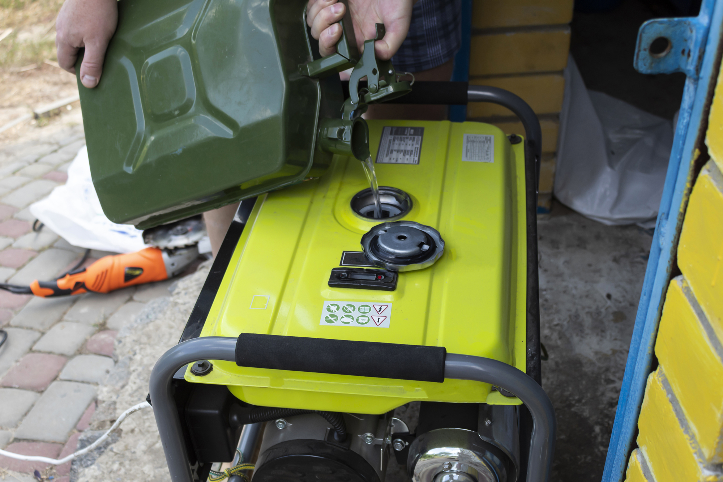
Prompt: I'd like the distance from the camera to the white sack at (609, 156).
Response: I'd estimate 1.848m.

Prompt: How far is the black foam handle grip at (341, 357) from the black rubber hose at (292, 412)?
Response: Best guess: 0.179m.

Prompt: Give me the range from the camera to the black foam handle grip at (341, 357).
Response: 0.778m or so.

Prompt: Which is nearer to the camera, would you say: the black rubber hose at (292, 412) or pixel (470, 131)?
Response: The black rubber hose at (292, 412) is in front.

